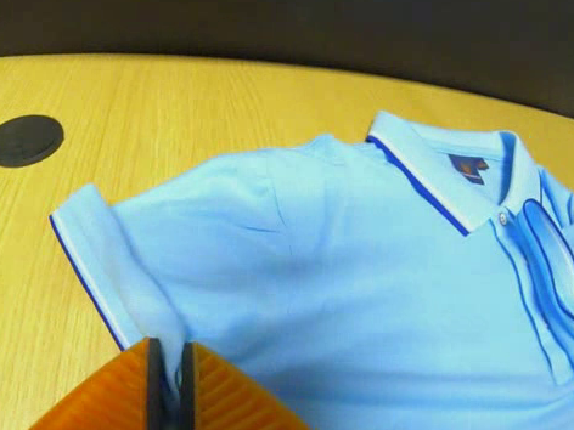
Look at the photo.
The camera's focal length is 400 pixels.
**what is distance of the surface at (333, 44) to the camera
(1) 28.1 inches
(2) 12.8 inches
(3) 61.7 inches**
2

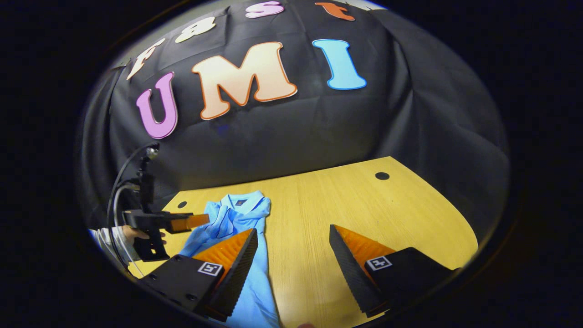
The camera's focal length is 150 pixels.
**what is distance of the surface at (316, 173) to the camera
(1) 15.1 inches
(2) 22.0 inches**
2

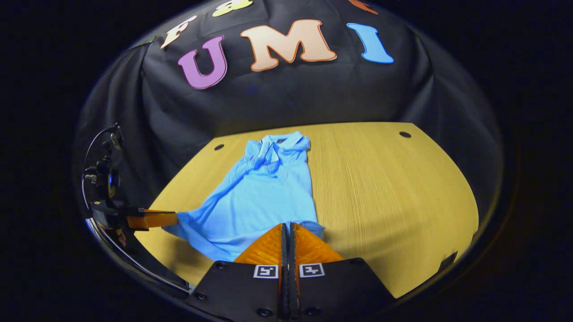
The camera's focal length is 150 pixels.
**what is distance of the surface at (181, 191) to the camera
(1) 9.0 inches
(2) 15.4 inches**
2

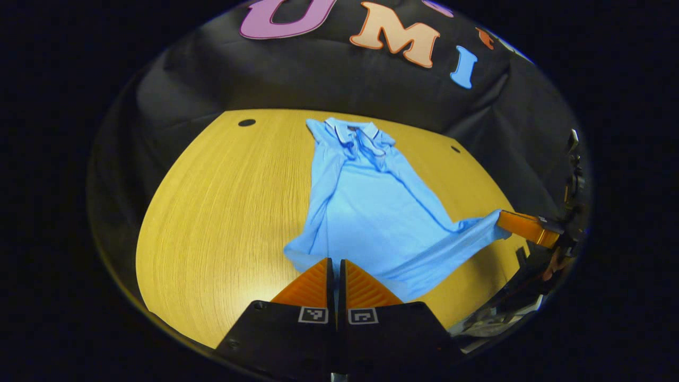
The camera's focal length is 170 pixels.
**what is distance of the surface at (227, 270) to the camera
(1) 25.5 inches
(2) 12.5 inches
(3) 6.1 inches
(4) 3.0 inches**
3

